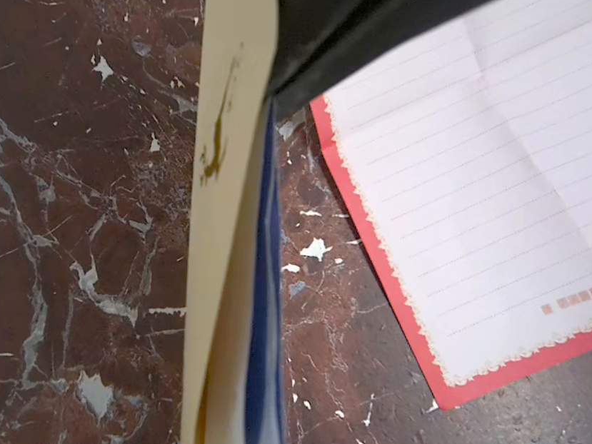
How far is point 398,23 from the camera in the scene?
0.249 ft

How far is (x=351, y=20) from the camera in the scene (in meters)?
0.08

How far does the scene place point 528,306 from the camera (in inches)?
9.60

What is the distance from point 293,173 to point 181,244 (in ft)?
0.21

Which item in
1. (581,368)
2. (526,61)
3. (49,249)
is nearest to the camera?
(49,249)

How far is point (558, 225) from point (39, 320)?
246 millimetres

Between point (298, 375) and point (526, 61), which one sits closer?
point (298, 375)

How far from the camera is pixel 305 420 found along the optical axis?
223 mm

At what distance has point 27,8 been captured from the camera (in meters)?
0.24

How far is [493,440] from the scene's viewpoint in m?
0.23

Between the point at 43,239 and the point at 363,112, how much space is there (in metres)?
0.17

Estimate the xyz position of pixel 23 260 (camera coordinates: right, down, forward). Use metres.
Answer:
(-0.137, 0.018, 0.218)

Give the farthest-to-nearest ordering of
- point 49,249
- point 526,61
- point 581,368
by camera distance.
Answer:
point 526,61 → point 581,368 → point 49,249

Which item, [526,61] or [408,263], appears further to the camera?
[526,61]

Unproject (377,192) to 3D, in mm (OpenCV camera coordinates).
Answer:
(36, -13, 246)

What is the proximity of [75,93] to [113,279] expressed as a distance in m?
0.10

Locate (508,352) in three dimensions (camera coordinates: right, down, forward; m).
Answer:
(0.090, 0.055, 0.240)

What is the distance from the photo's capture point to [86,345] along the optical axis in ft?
0.70

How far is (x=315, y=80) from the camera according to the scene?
90mm

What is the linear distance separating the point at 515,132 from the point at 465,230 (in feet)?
0.17

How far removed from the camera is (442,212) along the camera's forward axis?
0.25 meters

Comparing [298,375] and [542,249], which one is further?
[542,249]

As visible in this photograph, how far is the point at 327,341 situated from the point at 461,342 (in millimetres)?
59
